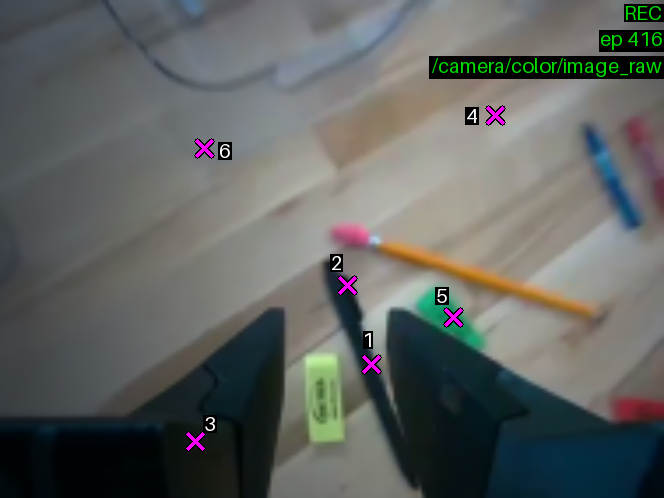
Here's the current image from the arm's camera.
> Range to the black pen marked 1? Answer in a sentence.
It's roughly 279 mm from the lens.
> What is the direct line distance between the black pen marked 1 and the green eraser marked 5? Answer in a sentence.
My estimate is 64 mm.
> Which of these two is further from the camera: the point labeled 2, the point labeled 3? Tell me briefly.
Looks like the point labeled 2.
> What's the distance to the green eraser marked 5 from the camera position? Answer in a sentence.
That's 299 mm.
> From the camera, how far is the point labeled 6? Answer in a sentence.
It's 288 mm away.
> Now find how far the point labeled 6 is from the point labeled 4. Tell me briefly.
Around 218 mm.
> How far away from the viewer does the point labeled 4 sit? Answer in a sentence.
That's 346 mm.
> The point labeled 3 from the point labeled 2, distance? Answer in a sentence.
It's about 251 mm.
